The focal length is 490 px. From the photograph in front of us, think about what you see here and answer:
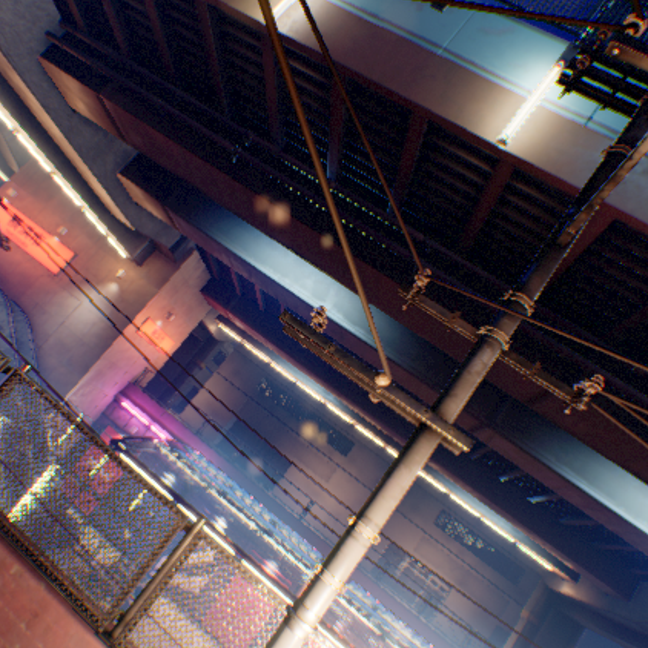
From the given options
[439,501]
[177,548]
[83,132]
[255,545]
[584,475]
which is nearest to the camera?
[177,548]

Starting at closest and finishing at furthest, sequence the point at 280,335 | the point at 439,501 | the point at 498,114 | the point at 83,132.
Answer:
1. the point at 498,114
2. the point at 83,132
3. the point at 280,335
4. the point at 439,501

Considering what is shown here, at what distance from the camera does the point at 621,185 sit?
815cm

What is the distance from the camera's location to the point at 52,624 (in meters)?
4.09

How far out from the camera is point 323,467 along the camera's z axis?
4687cm

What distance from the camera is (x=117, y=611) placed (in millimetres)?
4173

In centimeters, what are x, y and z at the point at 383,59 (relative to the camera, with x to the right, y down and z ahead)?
(104, -479, 914)

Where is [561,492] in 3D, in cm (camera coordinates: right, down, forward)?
(774, 556, 1651)

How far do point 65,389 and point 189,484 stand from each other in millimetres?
8039

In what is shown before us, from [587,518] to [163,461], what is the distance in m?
21.3

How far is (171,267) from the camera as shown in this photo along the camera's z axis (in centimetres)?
2623

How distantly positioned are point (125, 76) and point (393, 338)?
11.3 m

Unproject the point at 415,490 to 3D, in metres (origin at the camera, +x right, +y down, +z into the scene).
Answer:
(8.33, 15.53, 45.80)

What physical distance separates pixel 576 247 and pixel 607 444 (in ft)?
16.5

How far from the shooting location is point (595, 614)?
28.0m

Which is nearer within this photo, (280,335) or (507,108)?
(507,108)

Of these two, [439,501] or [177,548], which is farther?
[439,501]

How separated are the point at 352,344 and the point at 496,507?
1407 cm

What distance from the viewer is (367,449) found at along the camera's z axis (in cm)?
4712

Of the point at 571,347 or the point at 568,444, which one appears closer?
the point at 571,347

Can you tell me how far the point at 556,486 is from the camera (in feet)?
53.4

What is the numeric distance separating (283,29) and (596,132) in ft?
19.3

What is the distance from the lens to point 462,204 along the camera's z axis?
1040 centimetres
